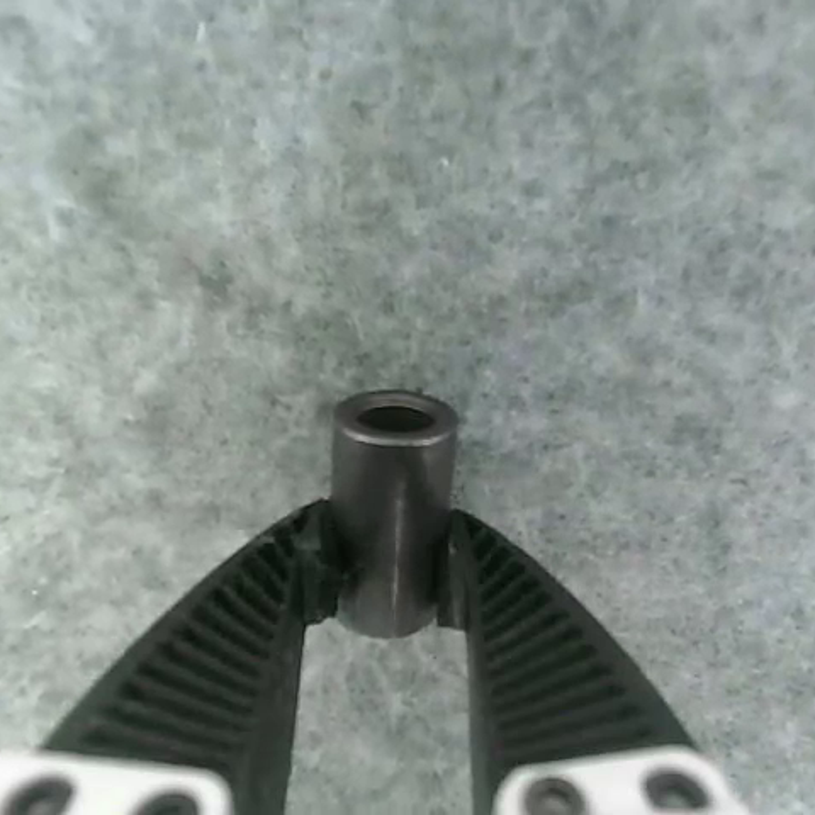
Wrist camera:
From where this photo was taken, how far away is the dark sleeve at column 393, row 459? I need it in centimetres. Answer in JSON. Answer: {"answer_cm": 11.1}
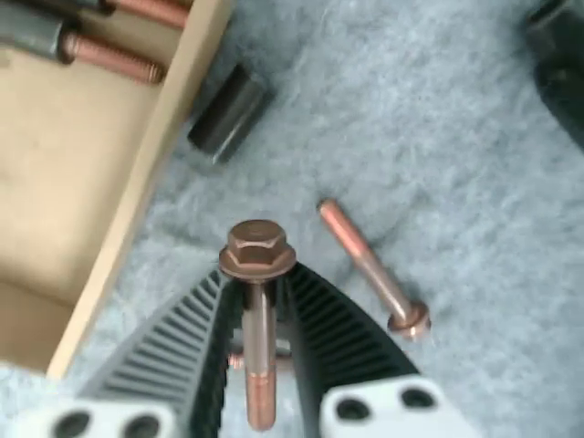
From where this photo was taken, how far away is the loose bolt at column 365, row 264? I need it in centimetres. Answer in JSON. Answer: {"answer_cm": 18.4}
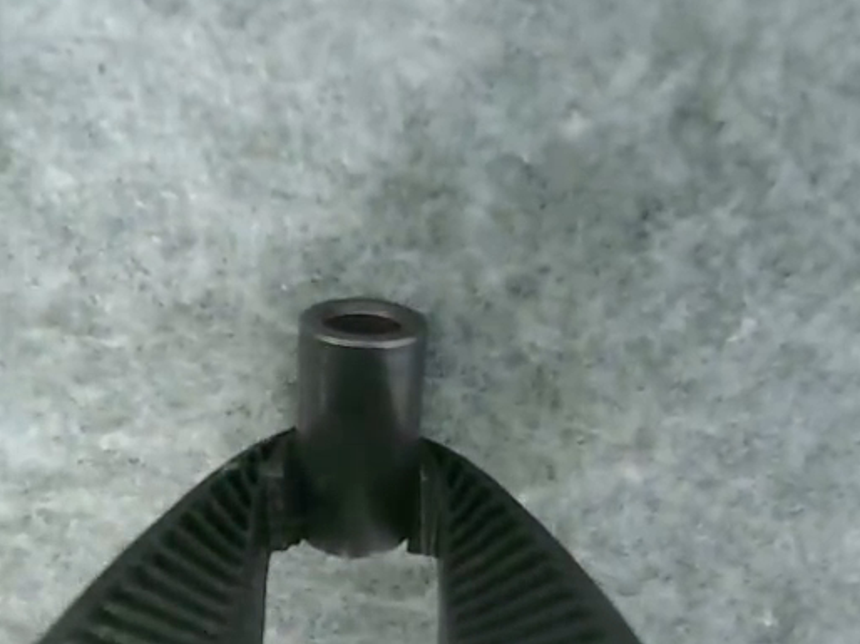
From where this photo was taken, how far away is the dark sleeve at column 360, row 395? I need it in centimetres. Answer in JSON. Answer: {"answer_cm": 10.7}
